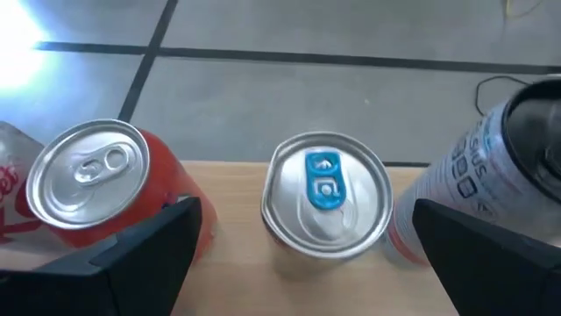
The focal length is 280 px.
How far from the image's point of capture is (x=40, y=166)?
0.13m

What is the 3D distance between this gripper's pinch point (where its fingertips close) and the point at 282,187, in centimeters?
1.3

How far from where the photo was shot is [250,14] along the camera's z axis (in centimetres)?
188.1

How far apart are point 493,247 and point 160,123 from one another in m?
1.58

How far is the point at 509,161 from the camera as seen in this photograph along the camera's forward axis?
0.10 metres

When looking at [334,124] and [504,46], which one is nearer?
[334,124]

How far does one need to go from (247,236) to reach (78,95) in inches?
70.74

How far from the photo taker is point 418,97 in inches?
61.76

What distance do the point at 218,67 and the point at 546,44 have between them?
2.04m

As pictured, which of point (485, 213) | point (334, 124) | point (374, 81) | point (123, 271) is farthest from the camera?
point (374, 81)

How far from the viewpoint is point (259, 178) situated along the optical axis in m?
0.26

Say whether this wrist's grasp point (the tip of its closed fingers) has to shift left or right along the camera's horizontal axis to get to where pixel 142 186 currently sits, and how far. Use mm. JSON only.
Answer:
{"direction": "left", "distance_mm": 73}

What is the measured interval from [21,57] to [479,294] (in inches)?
95.45

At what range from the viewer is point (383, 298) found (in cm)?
21.1

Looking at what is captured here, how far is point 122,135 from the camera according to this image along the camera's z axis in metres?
0.14

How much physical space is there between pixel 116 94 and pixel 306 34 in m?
1.18

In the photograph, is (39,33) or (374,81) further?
(39,33)

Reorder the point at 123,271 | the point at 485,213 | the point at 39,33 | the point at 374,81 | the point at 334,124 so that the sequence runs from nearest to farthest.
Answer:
1. the point at 123,271
2. the point at 485,213
3. the point at 334,124
4. the point at 374,81
5. the point at 39,33

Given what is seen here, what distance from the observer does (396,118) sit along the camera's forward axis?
1.50 m

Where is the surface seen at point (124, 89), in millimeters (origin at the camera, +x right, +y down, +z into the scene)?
(-894, -398, 1587)

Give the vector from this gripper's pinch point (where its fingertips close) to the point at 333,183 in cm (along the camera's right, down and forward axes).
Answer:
(1.0, -1.0, 0.2)

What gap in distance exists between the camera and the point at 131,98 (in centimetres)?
155.8

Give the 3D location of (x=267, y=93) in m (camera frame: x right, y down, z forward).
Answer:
(-0.083, -0.371, 1.567)

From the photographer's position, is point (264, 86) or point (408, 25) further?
point (408, 25)

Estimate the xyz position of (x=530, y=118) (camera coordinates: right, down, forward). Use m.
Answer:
(0.089, -0.015, 0.101)

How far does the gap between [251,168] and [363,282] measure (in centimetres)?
13.4

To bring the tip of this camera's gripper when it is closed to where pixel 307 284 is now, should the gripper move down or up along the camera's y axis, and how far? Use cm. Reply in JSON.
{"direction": "down", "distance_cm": 7.6}
